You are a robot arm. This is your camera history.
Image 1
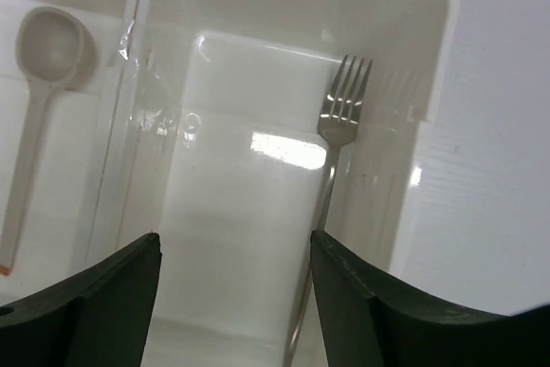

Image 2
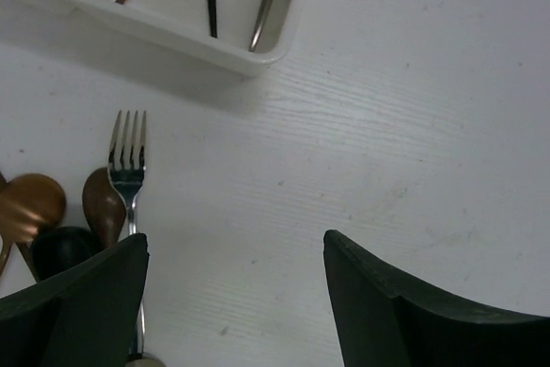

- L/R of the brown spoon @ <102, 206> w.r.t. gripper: Left
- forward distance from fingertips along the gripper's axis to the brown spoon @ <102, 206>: 3.2 inches
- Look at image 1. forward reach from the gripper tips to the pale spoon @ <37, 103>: 5.0 inches
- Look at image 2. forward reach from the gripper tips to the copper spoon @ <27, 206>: 3.2 inches
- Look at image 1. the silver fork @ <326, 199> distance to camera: 10.0 inches
